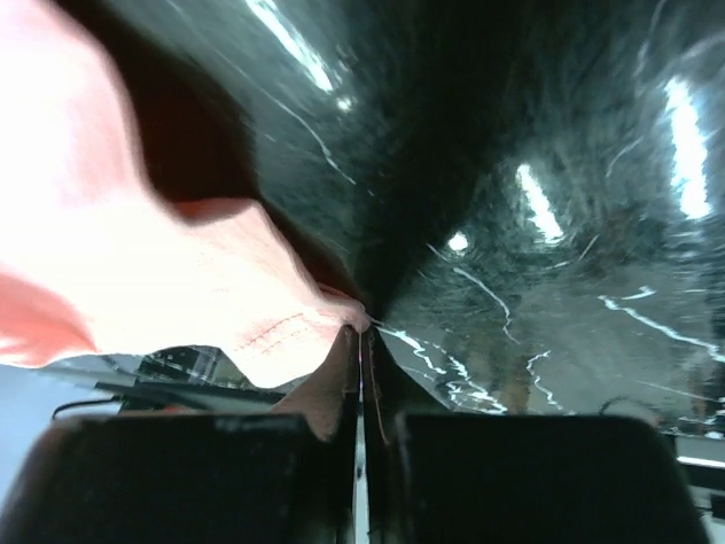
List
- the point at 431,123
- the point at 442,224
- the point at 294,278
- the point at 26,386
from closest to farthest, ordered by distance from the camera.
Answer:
the point at 431,123 → the point at 442,224 → the point at 294,278 → the point at 26,386

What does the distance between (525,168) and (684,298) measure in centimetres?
5.0

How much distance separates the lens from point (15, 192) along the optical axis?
0.109 m

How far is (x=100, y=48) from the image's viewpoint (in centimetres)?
6.8

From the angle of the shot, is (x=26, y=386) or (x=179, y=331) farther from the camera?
(x=26, y=386)

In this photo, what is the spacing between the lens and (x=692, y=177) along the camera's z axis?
0.207 ft

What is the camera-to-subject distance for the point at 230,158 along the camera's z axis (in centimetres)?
8.6

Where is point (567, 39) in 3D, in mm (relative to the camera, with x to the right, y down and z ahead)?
(23, -27, 51)

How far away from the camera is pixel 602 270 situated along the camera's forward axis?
3.48 inches

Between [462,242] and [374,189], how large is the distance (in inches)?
0.87

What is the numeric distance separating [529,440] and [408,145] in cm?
5.1

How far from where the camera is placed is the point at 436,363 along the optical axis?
166mm

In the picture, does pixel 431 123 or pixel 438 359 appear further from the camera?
pixel 438 359

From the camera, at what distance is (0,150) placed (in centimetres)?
9.4

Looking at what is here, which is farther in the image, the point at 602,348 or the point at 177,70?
the point at 602,348

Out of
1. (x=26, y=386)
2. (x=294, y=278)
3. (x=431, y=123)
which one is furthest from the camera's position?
(x=26, y=386)

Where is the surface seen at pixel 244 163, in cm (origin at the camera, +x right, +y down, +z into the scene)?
(-2.3, -2.1, 8.6)

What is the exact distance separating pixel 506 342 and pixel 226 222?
0.086 metres

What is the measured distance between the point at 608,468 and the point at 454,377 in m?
0.148

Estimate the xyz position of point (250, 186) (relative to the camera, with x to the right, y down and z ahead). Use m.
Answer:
(-0.023, -0.018, 0.093)

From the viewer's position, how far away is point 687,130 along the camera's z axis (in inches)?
2.25

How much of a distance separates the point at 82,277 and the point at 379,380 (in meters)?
0.115

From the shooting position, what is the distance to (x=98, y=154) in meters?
0.088
